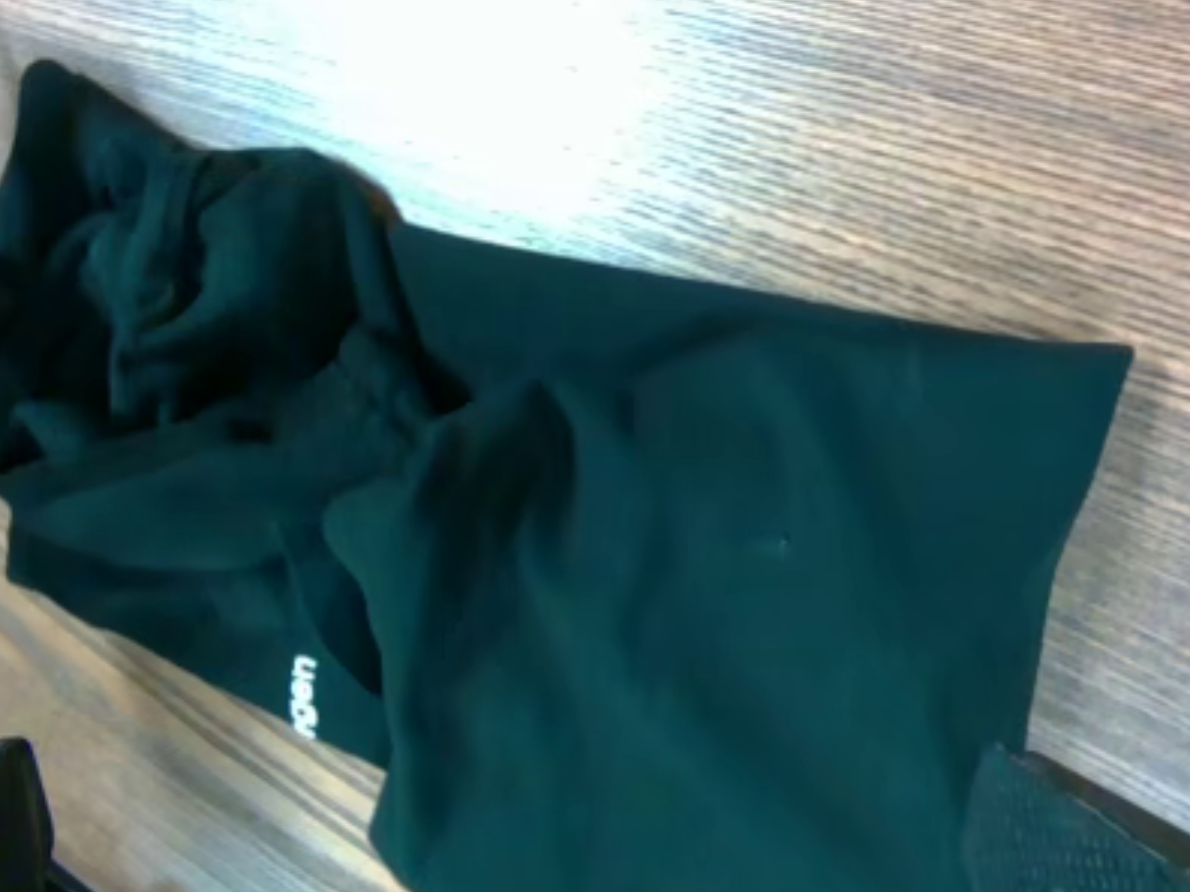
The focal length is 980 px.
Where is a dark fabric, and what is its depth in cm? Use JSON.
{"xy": [641, 518], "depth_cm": 23.6}
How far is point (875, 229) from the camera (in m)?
0.25
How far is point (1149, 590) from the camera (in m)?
0.23
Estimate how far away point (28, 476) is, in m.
0.30
